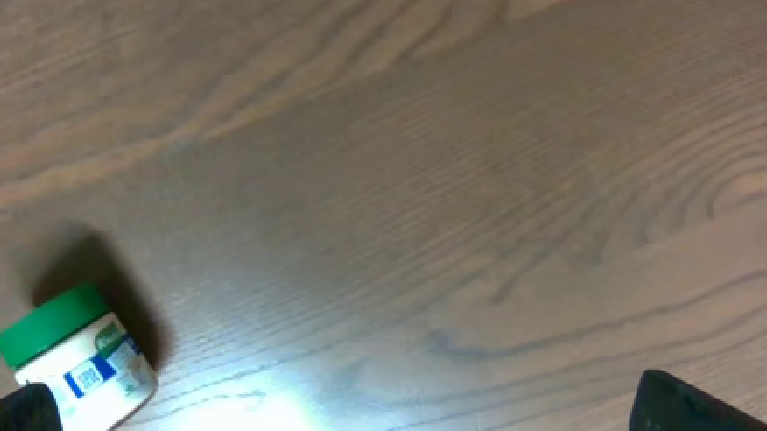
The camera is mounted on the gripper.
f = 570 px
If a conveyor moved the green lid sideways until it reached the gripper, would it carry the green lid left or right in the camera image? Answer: right
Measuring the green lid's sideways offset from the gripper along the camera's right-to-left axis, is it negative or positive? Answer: positive
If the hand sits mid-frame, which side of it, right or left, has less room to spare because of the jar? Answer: left
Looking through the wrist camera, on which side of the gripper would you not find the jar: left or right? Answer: right
